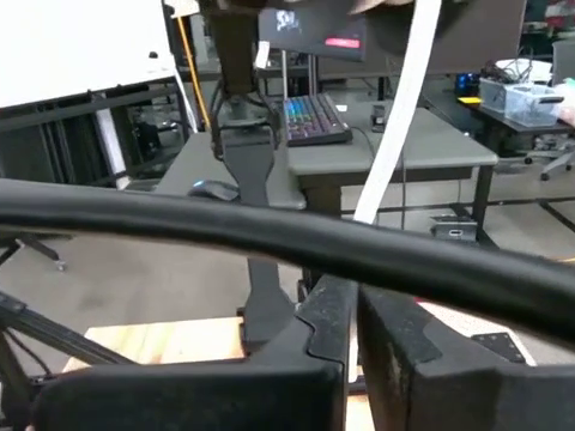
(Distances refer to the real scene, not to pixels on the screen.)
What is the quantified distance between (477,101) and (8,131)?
105.36 inches

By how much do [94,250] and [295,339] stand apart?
266.8 centimetres

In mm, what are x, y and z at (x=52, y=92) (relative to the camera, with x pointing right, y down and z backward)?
(-1341, -702, -2296)

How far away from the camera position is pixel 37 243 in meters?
2.42

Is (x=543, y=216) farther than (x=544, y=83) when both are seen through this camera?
Yes

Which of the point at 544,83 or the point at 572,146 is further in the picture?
the point at 572,146

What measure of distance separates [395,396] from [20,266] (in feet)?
9.19

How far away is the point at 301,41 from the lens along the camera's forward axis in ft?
3.32

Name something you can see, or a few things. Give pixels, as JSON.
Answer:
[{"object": "black cable", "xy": [283, 234]}, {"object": "loose white cord", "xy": [367, 214]}]

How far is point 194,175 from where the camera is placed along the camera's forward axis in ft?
3.26

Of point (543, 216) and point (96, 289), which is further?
point (543, 216)

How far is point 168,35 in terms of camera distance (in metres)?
2.74

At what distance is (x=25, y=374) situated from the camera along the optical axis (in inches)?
22.17

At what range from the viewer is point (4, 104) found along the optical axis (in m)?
2.12

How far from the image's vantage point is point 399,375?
62 mm

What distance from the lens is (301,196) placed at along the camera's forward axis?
33.80 inches

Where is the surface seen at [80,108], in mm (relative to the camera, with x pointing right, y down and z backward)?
(-1275, -665, -2479)

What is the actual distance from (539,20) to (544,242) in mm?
2081
